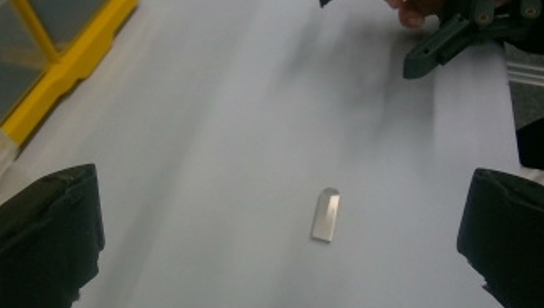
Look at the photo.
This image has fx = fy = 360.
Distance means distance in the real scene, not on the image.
The distance of the spot at (54, 225) from the spot at (39, 89) is about 260 mm.
The range from the camera to the spot at (400, 37) is 347 mm.
Comparing how far the spot at (295, 166) and the spot at (54, 225) are from the camera, the farther is the spot at (295, 166).
